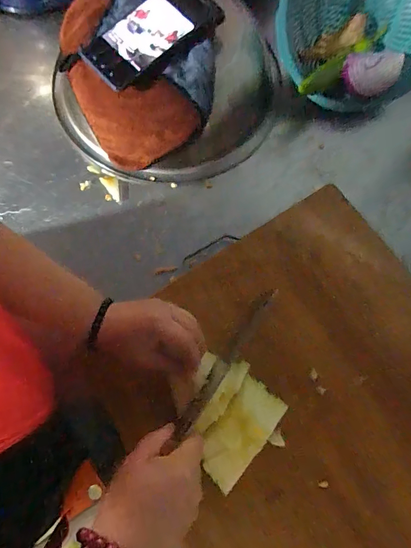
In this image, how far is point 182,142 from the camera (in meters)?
0.483

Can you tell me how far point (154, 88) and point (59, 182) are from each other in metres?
0.203

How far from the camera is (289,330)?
47.3 centimetres

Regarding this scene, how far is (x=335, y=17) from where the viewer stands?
0.551 metres

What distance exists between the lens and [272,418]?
1.266ft

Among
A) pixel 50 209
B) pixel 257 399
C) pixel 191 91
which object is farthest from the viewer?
pixel 50 209

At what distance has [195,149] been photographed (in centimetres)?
51.0

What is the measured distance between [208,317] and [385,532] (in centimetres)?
31.7

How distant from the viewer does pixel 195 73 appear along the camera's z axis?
44.2cm

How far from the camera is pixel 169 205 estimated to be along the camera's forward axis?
0.519 meters

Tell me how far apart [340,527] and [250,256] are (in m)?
0.339

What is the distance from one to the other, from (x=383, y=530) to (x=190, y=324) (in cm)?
32.7

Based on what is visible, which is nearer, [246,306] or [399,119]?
[246,306]

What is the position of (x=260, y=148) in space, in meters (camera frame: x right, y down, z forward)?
(0.086, -0.197, 0.539)

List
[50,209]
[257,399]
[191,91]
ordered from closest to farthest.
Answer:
1. [257,399]
2. [191,91]
3. [50,209]

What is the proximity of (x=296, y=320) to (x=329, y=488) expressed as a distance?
20.0 centimetres

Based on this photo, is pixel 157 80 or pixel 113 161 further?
pixel 113 161

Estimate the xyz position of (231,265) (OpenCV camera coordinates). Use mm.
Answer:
(37, -13, 484)

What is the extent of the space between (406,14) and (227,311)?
21.38 inches

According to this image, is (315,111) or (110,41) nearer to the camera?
(110,41)

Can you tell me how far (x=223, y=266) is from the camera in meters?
0.485

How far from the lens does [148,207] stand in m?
0.517

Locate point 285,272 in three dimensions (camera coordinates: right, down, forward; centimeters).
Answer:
(11.0, -0.2, 47.8)
